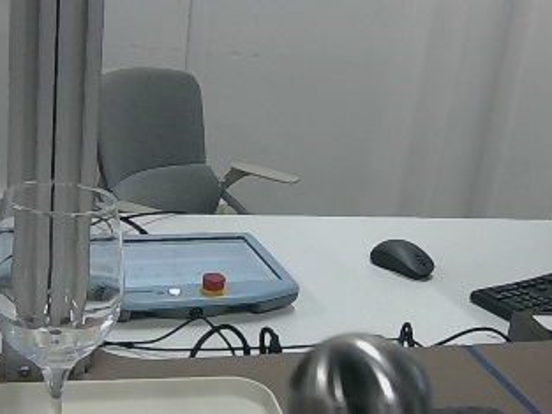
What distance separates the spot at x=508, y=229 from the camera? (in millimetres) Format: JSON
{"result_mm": 1588}
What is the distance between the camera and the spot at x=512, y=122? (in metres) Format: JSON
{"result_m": 2.593}
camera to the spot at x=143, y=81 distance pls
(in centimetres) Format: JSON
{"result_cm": 210.0}
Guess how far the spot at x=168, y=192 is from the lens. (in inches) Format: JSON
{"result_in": 84.6}
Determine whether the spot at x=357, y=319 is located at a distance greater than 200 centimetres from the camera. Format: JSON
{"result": false}
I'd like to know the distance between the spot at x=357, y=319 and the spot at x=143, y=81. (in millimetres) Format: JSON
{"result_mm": 1196}
